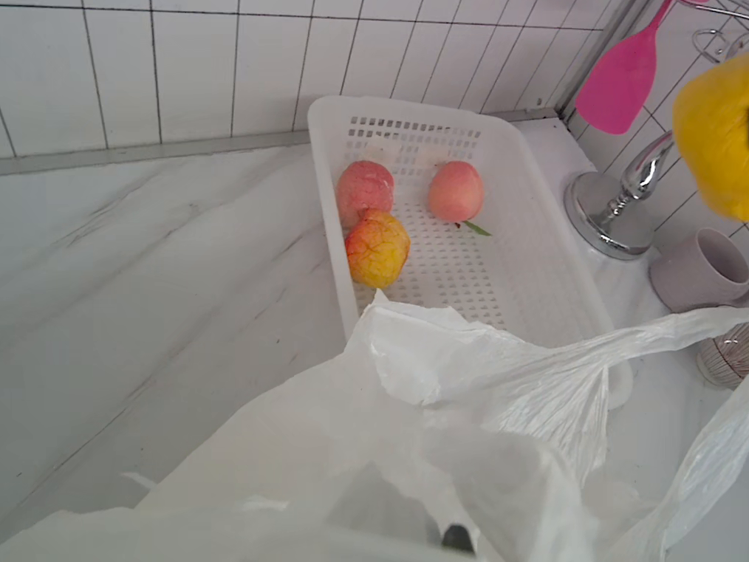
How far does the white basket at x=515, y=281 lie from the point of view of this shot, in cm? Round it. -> Somewhere near 57 cm.
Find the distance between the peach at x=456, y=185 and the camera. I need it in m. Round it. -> Close to 0.57 m.
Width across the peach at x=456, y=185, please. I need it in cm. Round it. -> Around 6 cm across.
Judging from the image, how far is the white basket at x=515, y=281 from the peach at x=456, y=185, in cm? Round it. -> Just about 12 cm.
